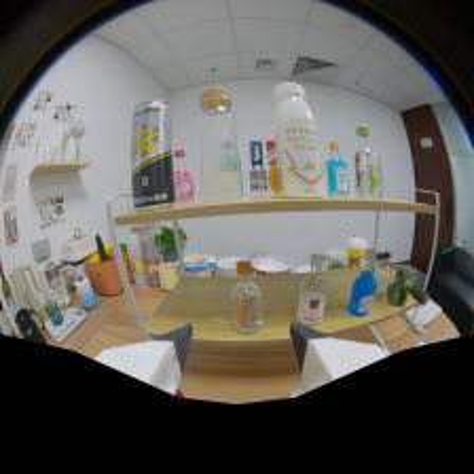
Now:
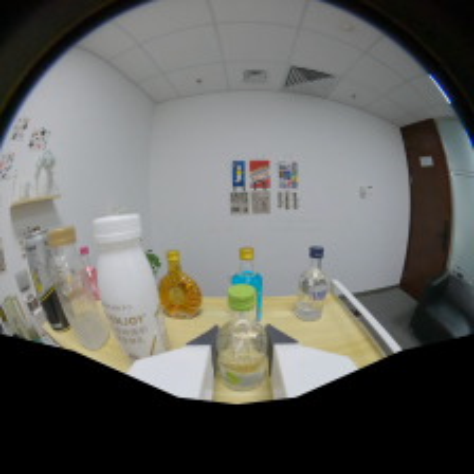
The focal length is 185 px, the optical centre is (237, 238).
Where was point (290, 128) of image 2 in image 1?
hidden
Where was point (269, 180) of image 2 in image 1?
hidden
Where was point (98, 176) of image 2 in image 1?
[122, 154]
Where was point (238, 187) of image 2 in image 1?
[256, 165]
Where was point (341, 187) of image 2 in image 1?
[352, 165]
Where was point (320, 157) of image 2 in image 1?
[330, 138]
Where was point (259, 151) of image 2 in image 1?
[274, 132]
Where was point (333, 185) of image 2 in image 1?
hidden
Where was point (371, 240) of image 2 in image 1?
[382, 215]
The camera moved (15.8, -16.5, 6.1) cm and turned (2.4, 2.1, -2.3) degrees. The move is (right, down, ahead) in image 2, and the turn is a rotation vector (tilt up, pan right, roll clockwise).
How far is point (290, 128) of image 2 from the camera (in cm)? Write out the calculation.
Match in image 1: hidden, so can't triangulate
Depth by eye: about 169.6 cm
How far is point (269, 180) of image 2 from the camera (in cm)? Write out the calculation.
Match in image 1: hidden, so can't triangulate
Depth by eye: about 181.8 cm
